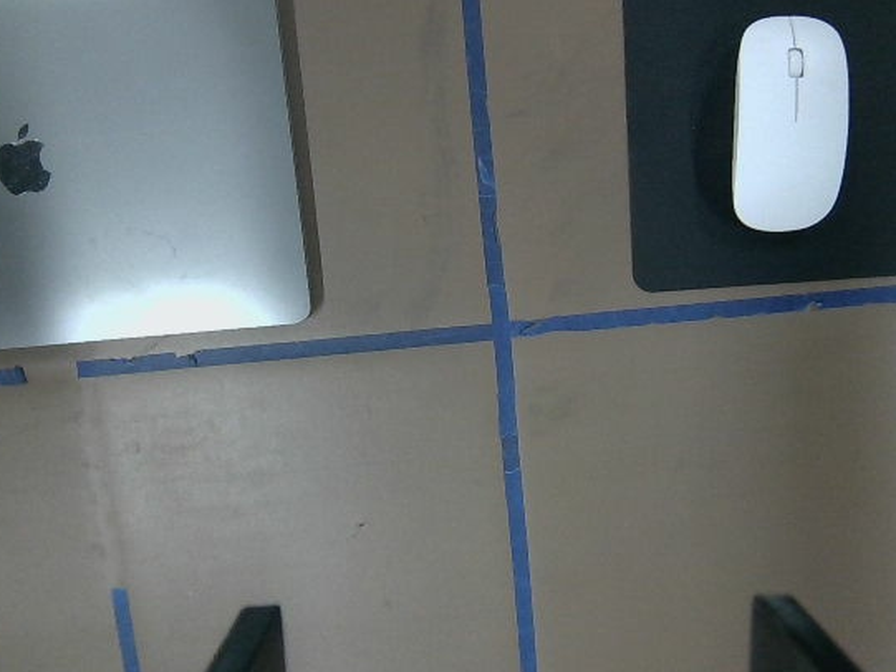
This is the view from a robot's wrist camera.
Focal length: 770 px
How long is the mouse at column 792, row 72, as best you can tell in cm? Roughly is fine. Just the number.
11

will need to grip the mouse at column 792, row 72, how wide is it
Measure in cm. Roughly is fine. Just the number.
6

